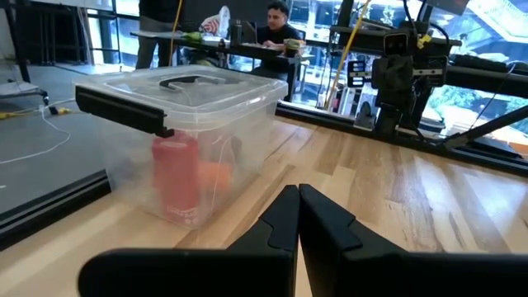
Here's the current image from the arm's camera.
Before I do anything, I need to know how wide the box near 184,115 is.
A: 45.7 cm
B: 151.9 cm
C: 25.1 cm
D: 83.3 cm
C: 25.1 cm

